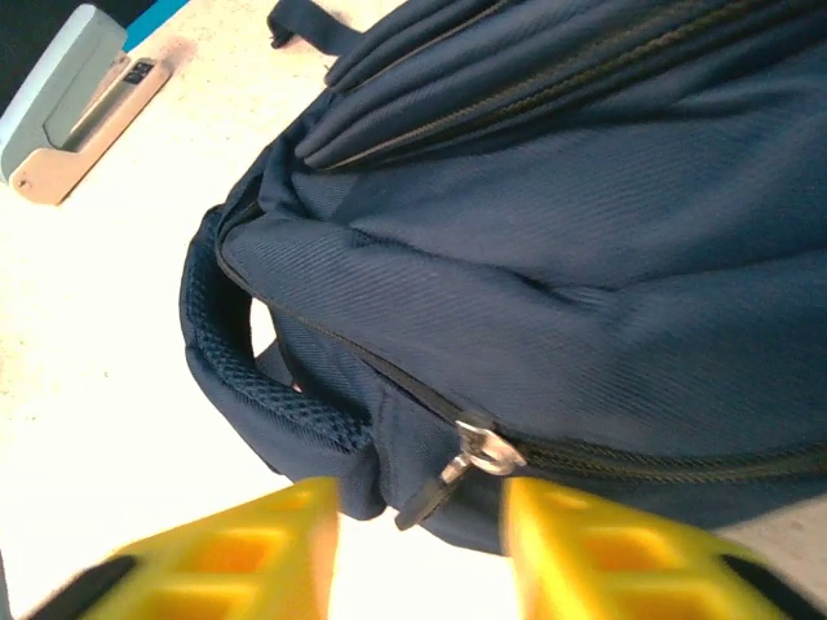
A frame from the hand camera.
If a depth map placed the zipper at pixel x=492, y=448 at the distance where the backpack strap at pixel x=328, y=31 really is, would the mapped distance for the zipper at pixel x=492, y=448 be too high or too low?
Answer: too high
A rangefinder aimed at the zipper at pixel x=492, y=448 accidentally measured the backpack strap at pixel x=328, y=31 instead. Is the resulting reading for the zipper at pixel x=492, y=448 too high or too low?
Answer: too high
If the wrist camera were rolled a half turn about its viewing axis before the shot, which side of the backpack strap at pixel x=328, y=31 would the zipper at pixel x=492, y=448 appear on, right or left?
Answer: left
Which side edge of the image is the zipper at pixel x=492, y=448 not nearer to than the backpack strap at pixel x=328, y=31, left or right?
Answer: left
